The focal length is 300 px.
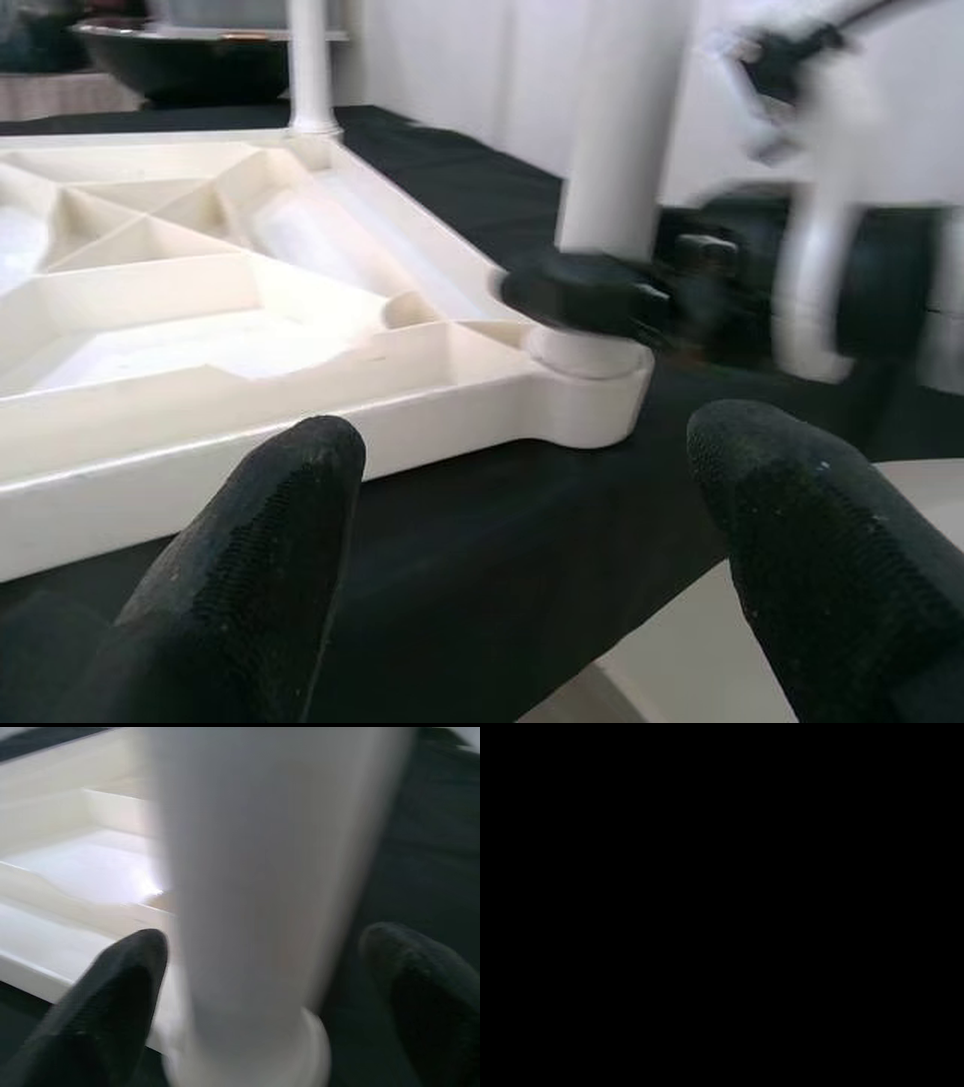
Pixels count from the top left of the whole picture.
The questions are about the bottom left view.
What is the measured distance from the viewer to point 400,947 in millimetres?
79

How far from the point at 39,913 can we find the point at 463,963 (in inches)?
8.28

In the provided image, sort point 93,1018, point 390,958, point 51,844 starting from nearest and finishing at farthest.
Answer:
point 93,1018 < point 390,958 < point 51,844

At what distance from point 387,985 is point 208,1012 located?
52mm

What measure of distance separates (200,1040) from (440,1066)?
6.5 cm

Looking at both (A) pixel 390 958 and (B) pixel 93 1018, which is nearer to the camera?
(B) pixel 93 1018

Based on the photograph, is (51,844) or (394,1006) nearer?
(394,1006)

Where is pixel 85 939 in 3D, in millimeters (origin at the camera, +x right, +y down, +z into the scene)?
(-88, 21, 172)

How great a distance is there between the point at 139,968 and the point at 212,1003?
28 millimetres

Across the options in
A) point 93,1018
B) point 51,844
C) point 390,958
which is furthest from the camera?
point 51,844

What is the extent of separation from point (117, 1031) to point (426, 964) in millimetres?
71

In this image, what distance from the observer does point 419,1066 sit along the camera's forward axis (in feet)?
0.233

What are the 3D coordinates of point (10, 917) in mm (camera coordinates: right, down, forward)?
(-138, 8, 181)

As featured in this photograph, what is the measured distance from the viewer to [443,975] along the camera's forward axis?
0.217 ft

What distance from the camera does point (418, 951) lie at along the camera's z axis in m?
0.075

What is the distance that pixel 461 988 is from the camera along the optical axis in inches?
2.45

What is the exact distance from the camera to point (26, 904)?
19.0 cm

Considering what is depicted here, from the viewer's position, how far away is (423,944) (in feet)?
0.252

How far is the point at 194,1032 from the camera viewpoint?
9.8 centimetres

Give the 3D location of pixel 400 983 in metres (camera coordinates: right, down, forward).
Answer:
(0.040, 0.020, 0.076)

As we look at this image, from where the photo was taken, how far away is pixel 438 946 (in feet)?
0.251

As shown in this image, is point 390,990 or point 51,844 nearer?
point 390,990
